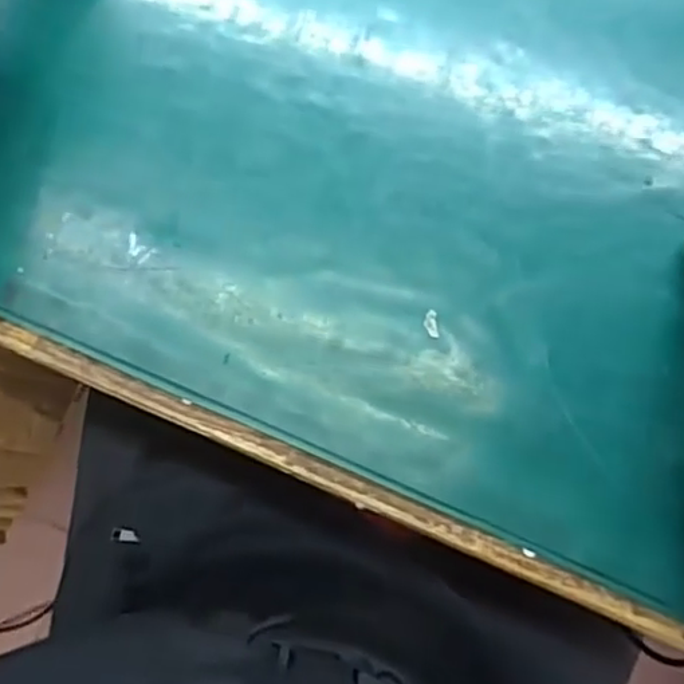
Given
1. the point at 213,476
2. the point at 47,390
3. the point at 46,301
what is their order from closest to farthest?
1. the point at 46,301
2. the point at 213,476
3. the point at 47,390

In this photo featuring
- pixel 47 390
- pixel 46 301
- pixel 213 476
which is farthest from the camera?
pixel 47 390

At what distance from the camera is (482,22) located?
42.3 cm

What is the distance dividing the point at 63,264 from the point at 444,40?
0.26 m

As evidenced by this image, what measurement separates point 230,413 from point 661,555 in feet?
0.73

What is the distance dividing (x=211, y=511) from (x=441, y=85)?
35.6 centimetres

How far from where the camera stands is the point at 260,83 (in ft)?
1.37

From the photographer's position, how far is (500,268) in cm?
41.0

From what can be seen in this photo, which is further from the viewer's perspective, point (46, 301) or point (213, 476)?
point (213, 476)

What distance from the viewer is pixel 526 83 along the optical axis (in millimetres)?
422

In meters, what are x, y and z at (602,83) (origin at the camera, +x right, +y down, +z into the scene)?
(0.152, -0.152, 0.423)

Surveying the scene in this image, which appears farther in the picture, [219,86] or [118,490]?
[118,490]

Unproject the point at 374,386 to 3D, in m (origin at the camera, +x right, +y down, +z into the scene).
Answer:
(0.016, 0.021, 0.403)

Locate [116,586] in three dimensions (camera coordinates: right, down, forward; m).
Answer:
(-0.157, 0.163, 0.538)

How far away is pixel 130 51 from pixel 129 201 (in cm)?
9.6

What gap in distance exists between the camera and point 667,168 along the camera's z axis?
0.42 meters

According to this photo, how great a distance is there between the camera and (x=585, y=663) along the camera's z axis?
0.62 meters

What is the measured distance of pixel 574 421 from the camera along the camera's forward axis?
40.6 centimetres

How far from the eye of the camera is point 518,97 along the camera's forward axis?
1.384ft

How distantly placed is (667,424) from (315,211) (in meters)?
0.21

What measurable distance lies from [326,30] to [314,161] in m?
0.09

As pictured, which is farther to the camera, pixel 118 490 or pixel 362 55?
pixel 118 490

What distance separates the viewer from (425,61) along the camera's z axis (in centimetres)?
42.2
